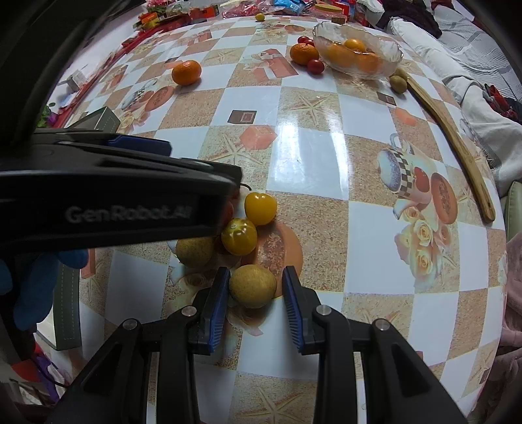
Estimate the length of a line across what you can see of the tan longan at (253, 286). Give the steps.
Real size ≈ 2.7 cm
Edge pixels: (253, 264), (253, 309)
Size in pixels = 309 - 264 = 45 px
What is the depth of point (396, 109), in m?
0.163
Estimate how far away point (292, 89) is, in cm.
18.0
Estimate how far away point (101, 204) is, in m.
0.044
